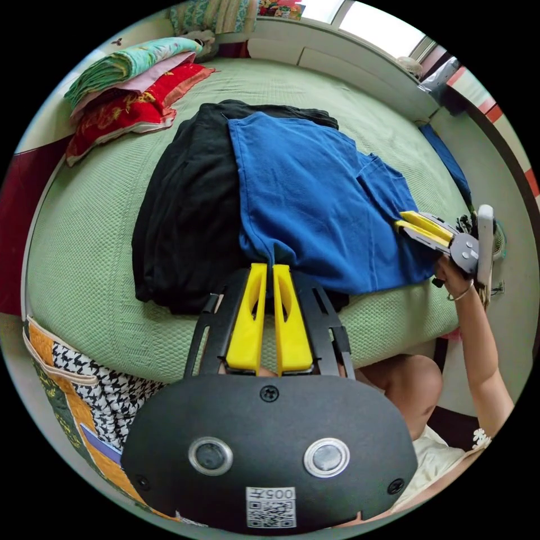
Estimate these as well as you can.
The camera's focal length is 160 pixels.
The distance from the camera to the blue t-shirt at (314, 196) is 222 mm.
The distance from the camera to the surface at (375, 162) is 302 mm.
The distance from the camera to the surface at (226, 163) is 190 mm.
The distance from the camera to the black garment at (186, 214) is 169 mm.
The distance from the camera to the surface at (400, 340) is 278 mm.
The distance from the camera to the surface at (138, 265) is 165 mm.
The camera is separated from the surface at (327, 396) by 46 mm.
